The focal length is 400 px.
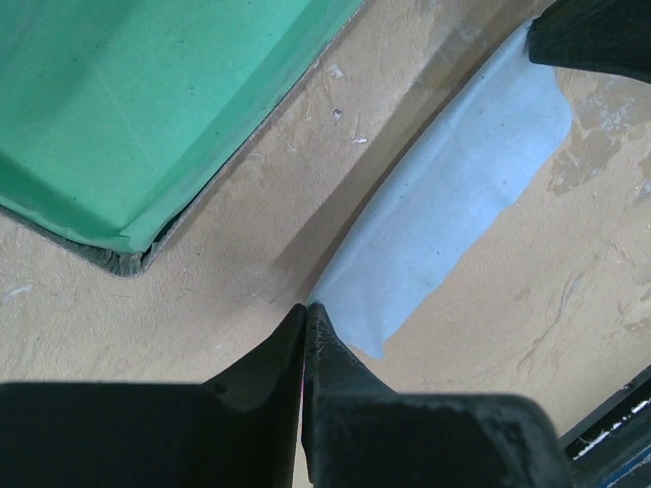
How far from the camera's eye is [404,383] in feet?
0.694

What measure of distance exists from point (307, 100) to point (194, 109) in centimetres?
3.8

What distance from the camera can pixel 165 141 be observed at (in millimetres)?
128

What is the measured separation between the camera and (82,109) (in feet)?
0.392

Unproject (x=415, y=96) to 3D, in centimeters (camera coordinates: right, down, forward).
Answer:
(3.3, -5.4, 14.6)

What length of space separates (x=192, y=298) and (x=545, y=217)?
164 millimetres

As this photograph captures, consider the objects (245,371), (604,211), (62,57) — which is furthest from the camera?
(604,211)

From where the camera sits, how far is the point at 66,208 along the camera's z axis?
127 mm

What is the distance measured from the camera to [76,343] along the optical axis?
0.154m

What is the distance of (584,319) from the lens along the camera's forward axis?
0.227 m

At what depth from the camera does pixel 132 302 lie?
15.3 centimetres

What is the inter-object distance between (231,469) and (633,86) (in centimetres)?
21.0

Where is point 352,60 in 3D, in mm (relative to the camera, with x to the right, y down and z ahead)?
(9, -62, 135)

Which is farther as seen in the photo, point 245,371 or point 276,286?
point 276,286

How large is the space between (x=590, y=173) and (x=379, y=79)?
0.379 ft

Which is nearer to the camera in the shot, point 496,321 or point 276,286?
point 276,286

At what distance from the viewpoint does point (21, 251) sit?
13.5 cm

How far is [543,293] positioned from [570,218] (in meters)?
0.043

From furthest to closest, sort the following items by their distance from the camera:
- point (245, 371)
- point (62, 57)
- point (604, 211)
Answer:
1. point (604, 211)
2. point (62, 57)
3. point (245, 371)

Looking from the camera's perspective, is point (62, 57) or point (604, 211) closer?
point (62, 57)

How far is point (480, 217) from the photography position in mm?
172

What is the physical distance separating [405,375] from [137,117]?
17.1 centimetres

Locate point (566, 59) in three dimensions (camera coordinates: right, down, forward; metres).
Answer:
(0.073, -0.056, 0.118)
